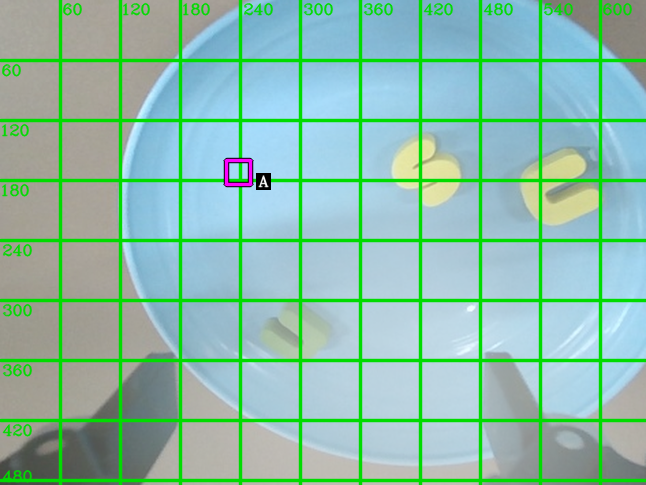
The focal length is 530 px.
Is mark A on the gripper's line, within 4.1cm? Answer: No
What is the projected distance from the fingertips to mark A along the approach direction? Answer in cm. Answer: Mark A is 4.1cm ahead.
